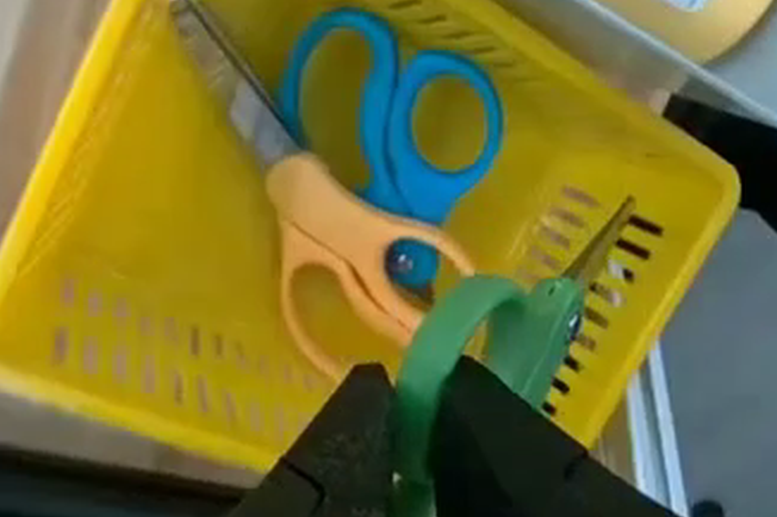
<question>Is the yellow tray @ (108, 275) right of the gripper or left of it?</question>
<answer>Hmm, left.</answer>
<question>Along the direction of approach, how far does the yellow tray @ (108, 275) lie ahead of the tips? Measure in inches.</question>
<answer>Around 3.7 inches to go.</answer>
